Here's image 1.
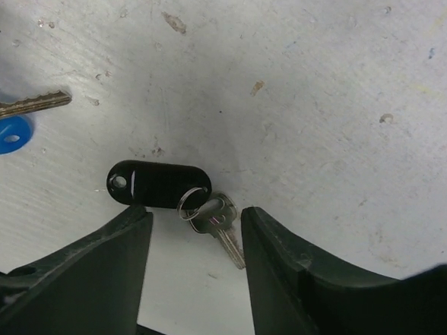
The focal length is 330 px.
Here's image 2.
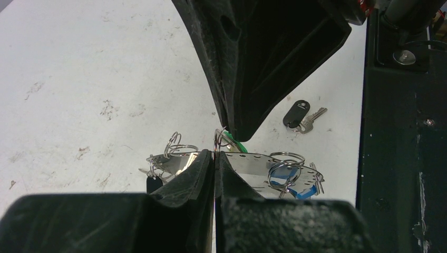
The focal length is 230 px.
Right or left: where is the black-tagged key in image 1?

left

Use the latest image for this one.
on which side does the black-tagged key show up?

right

